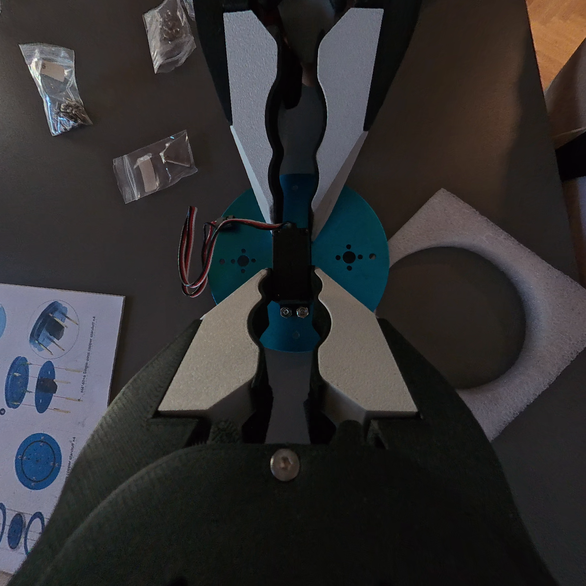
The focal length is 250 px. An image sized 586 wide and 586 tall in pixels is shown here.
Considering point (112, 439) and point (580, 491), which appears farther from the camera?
point (580, 491)

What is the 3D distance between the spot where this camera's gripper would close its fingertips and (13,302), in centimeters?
23.5

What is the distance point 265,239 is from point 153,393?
116mm

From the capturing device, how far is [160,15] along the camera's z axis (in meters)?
0.203

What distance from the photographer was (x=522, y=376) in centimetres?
14.2

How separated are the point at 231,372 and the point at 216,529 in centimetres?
3.6

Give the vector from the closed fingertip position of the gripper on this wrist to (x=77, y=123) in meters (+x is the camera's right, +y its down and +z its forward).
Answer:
(-0.180, -0.128, 0.053)

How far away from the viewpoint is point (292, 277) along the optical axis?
0.130 metres

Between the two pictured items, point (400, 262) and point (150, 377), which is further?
point (400, 262)

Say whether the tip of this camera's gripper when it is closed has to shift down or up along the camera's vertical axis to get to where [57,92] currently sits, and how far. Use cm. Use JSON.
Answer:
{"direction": "up", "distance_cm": 14.6}

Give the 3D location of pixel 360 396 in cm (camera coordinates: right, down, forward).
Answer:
(1.8, 2.8, 6.7)

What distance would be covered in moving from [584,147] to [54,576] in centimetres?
27.7

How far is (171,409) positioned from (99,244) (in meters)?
0.194

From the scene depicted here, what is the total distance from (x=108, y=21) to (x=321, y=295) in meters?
0.314

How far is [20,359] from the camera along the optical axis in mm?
196

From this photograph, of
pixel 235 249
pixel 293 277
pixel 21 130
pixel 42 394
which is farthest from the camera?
pixel 21 130

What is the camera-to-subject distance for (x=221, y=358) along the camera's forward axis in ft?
0.258

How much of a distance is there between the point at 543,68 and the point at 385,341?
2.149 m

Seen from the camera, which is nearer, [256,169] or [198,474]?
[198,474]

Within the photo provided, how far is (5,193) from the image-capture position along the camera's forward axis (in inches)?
8.37

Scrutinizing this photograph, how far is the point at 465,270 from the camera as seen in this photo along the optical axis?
16.2 centimetres

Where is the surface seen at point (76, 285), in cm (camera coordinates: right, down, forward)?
(-17.3, -0.6, 19.7)

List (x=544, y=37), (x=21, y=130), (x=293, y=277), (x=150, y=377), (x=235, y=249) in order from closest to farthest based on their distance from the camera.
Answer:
(x=150, y=377), (x=293, y=277), (x=235, y=249), (x=21, y=130), (x=544, y=37)

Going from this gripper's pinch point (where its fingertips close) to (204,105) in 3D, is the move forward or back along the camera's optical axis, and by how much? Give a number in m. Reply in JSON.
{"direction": "forward", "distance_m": 0.044}

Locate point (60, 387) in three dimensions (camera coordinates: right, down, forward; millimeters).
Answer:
(-179, 73, 189)

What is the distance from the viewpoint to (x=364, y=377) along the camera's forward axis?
7.2 centimetres

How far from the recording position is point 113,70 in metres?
0.210
